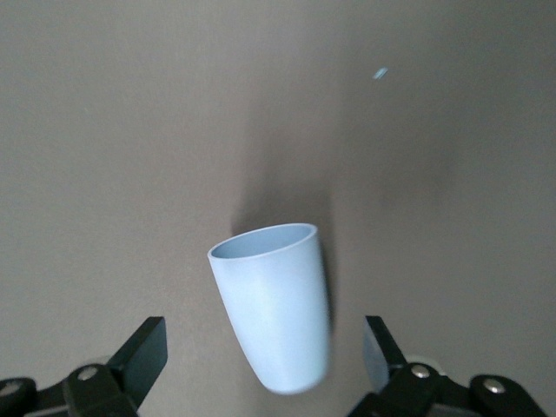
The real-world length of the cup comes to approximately 128 mm.
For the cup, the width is 76 mm.
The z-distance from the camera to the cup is 218 mm.
